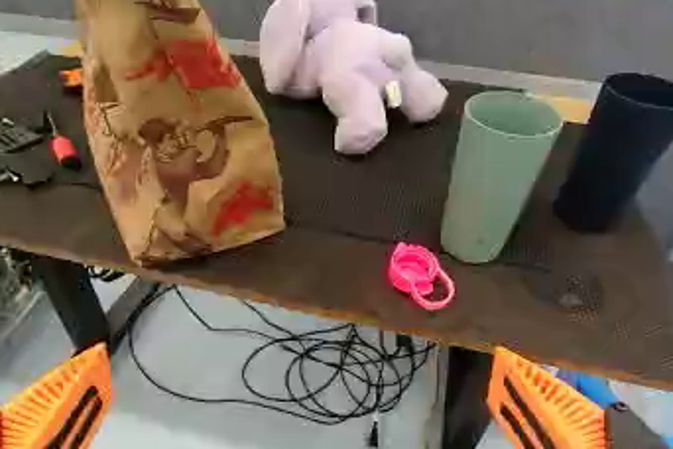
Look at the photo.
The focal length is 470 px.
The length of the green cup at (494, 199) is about 0.182 m.
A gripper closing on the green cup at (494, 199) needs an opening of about 0.079 m.
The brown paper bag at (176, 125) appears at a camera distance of 0.421 m.
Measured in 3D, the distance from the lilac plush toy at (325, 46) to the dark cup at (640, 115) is 0.436 m.
